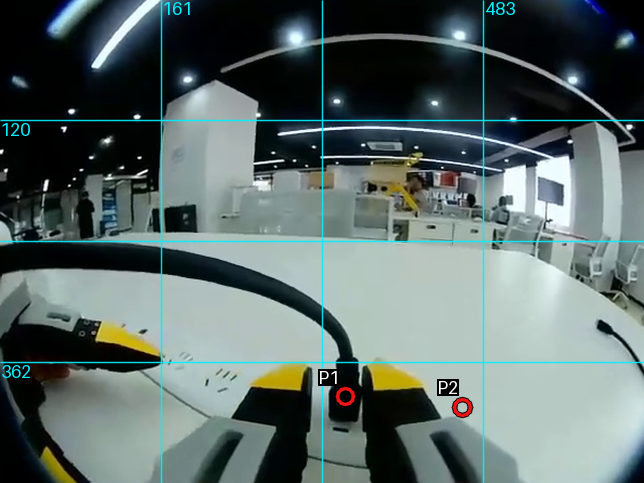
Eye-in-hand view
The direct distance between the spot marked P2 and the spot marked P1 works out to 81 millimeters.
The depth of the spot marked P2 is 96 millimeters.
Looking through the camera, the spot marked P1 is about 98 millimeters away.
